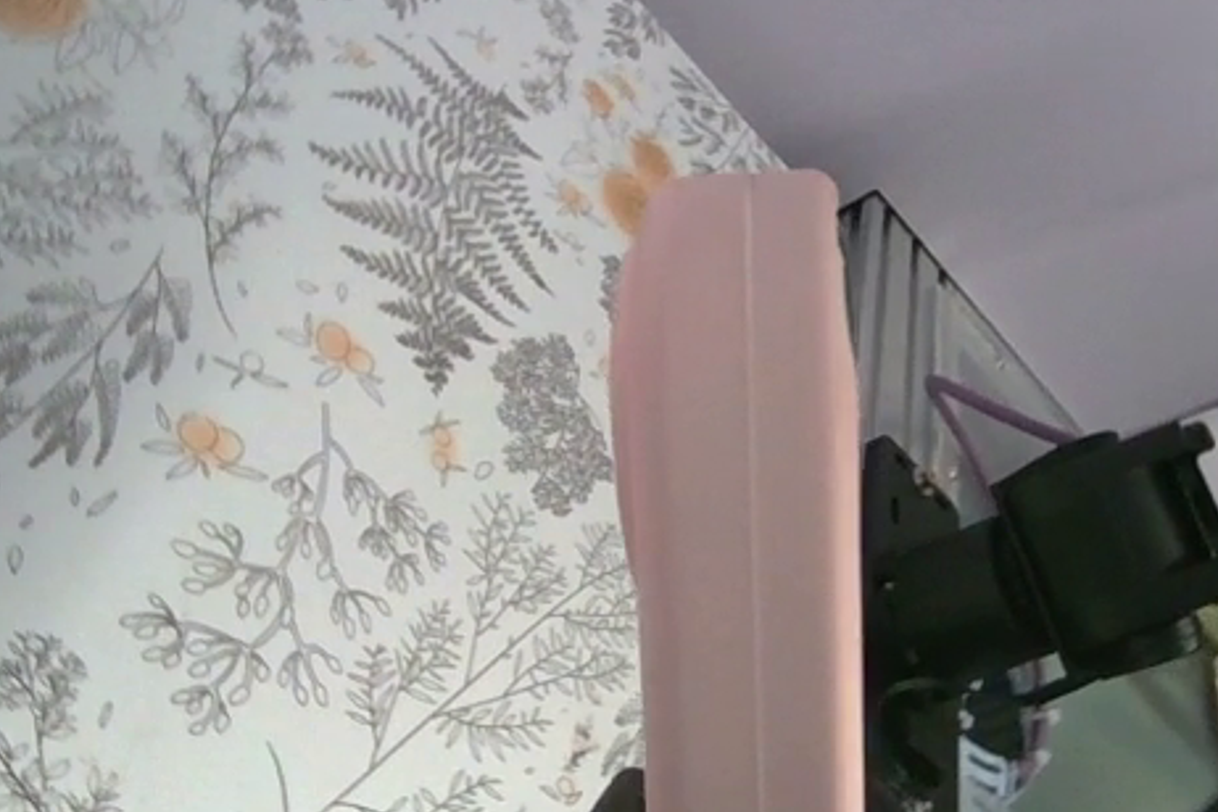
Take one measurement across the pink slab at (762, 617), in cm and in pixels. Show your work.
True size ≈ 1.2 cm
Endpoints: (640, 625), (861, 611)
Size in pixels = sqrt((861 - 640)^2 + (625 - 611)^2) = 221 px
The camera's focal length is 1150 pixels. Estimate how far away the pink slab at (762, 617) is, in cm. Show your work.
Depth = focal length * true size / size in pixels = 1150 * 1.2 / 221 = 6.2 cm
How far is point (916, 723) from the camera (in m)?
0.462
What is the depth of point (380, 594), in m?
0.315
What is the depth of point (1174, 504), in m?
0.412
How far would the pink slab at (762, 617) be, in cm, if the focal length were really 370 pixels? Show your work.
Depth = focal length * true size / size in pixels = 370 * 1.2 / 221 = 2.0 cm
